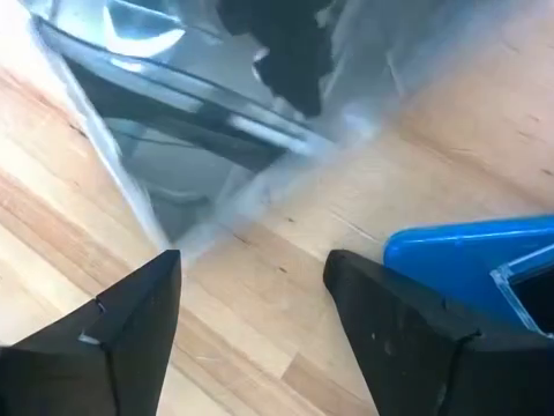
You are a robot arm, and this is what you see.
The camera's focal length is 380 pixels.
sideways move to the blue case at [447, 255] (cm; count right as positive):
+4
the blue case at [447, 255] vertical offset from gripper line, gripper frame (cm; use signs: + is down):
-2
